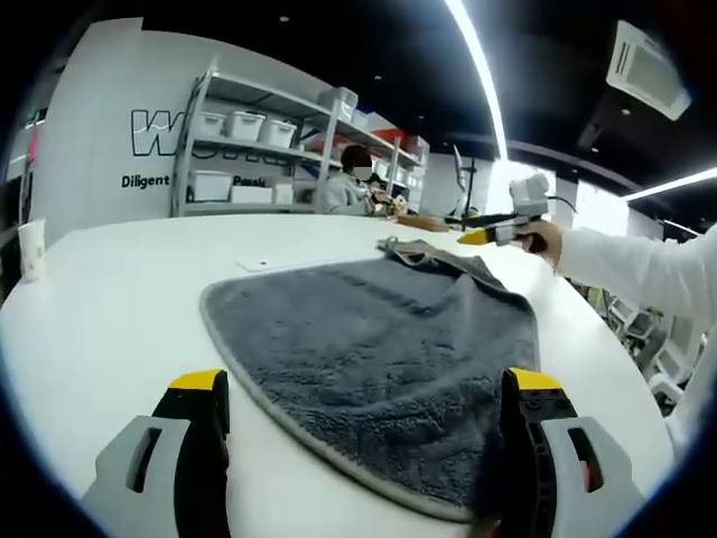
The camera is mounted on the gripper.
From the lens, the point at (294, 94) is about 94.4 inches away.
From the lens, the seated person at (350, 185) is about 64.8 inches away.
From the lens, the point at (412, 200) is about 201.5 inches away.
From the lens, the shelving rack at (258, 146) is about 67.8 inches away.
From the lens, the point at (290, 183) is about 107.4 inches away.
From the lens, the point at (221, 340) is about 6.1 inches away.
